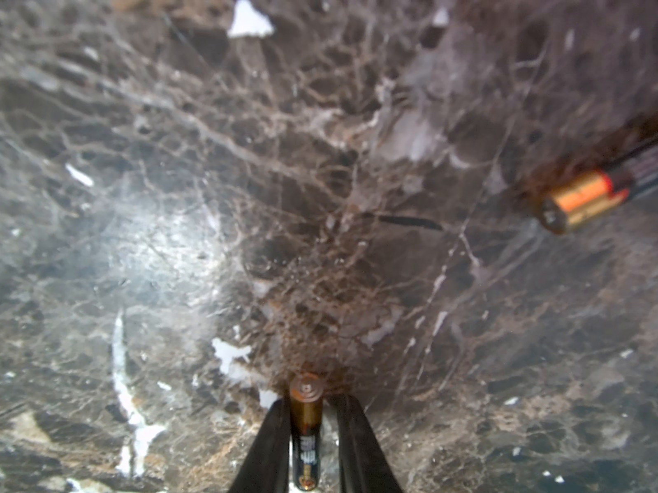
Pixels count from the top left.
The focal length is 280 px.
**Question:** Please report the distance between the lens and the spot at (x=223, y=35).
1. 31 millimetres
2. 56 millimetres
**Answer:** 2. 56 millimetres

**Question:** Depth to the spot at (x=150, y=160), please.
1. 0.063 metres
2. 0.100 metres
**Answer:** 1. 0.063 metres

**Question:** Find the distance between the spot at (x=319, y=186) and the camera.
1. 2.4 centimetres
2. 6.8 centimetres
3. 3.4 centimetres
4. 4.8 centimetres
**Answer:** 2. 6.8 centimetres

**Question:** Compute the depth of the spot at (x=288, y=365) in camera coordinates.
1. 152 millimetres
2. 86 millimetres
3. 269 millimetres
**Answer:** 2. 86 millimetres

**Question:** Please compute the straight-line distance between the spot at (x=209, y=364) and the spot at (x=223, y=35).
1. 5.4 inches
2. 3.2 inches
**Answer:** 2. 3.2 inches

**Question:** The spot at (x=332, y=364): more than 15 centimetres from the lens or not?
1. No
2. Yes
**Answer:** 1. No

